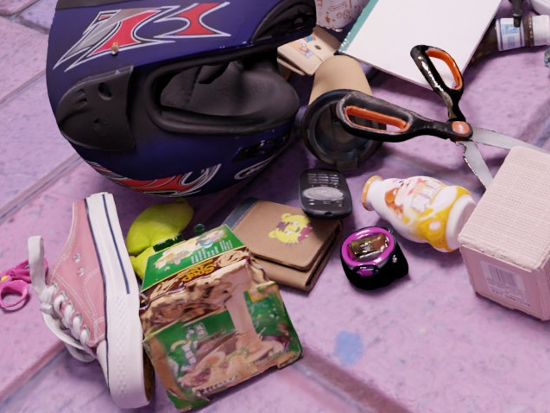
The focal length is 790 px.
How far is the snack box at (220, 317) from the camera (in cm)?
70.0
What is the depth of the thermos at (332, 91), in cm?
89.2
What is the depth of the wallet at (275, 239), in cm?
78.7
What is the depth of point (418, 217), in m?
0.720
